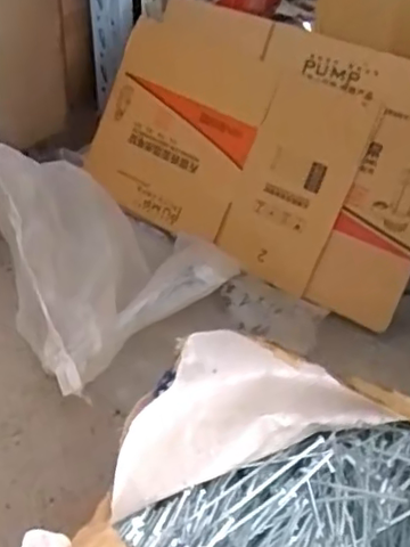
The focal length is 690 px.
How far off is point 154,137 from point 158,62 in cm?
12.5

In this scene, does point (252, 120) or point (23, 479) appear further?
point (252, 120)

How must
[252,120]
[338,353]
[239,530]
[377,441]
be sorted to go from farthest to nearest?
[252,120]
[338,353]
[377,441]
[239,530]

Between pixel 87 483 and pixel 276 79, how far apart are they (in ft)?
2.18

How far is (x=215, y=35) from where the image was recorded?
112.6 cm

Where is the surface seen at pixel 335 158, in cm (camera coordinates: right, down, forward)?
(19.7, -17.3, 103.8)

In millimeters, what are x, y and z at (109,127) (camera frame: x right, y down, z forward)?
(-172, -264, 1247)

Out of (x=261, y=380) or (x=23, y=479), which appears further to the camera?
(x=23, y=479)

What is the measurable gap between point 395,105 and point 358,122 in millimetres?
58

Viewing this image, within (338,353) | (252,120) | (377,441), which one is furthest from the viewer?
(252,120)

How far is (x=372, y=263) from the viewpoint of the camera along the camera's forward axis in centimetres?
102.4

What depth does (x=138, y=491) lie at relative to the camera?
69.7 cm

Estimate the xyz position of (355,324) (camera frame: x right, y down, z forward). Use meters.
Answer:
(0.229, 0.077, 1.037)

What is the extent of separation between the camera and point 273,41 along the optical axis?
107.2cm

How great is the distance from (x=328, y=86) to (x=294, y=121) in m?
0.07

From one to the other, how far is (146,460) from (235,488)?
95mm

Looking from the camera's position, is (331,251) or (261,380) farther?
(331,251)

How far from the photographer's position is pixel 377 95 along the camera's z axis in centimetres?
100.2

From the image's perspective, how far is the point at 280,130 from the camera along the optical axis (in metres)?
1.08

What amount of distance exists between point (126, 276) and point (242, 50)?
0.41 metres

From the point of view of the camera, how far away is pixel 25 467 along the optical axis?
0.85 m

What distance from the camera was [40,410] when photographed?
36.05 inches

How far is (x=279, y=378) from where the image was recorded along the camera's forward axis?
720 mm
